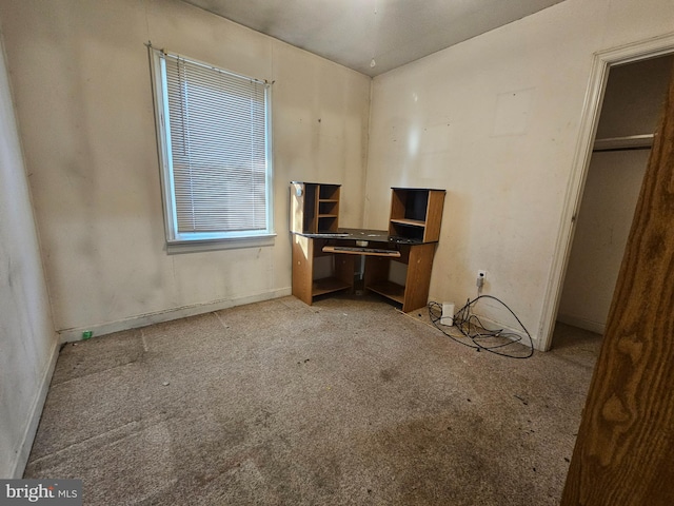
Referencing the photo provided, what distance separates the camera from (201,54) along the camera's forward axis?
2.47 metres

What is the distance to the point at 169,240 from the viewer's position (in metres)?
2.54

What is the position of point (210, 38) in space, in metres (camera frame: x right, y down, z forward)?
(-1.14, -1.92, 2.48)

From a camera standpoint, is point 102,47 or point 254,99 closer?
point 102,47

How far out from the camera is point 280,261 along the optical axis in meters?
3.33

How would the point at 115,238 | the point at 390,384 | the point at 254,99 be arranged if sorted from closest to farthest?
the point at 390,384, the point at 115,238, the point at 254,99

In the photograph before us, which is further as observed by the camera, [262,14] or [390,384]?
[262,14]

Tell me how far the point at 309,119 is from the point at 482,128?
1.84 metres

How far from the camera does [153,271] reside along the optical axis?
99.6 inches

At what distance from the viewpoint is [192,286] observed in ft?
9.09

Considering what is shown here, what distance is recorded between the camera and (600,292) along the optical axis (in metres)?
2.74

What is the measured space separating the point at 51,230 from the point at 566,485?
3066 millimetres

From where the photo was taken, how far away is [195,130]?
254cm

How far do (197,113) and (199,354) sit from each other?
82.9 inches

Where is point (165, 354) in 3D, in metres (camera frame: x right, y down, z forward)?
(-1.33, 0.79, 2.15)

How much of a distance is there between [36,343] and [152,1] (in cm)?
261

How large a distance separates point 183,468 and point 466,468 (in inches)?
52.8

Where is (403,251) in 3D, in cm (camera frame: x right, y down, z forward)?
(81, -2, 337)

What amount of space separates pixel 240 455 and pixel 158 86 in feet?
9.01

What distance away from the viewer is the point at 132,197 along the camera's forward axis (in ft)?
7.68

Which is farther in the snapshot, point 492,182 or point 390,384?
point 492,182

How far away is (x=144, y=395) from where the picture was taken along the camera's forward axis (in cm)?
173

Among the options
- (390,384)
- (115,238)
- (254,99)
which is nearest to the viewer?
(390,384)
